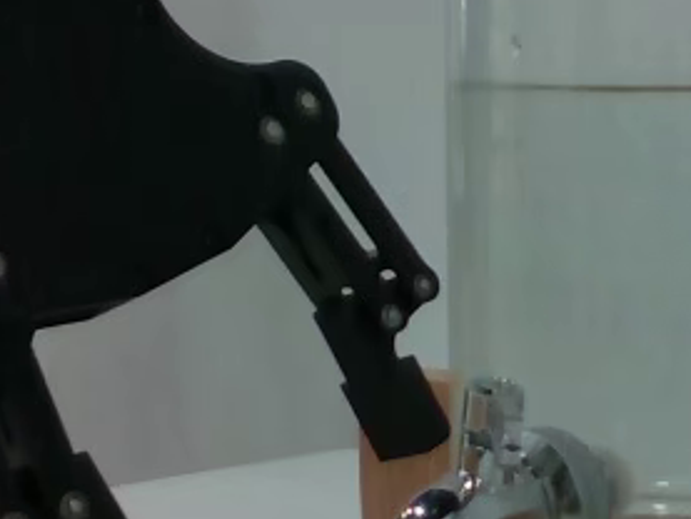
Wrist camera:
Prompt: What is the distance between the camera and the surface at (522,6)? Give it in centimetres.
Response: 36.6 centimeters

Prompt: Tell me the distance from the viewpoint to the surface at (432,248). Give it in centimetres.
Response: 84.2 centimeters

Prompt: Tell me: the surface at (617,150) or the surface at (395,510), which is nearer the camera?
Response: the surface at (617,150)

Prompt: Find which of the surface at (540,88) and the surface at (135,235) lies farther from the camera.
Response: the surface at (540,88)

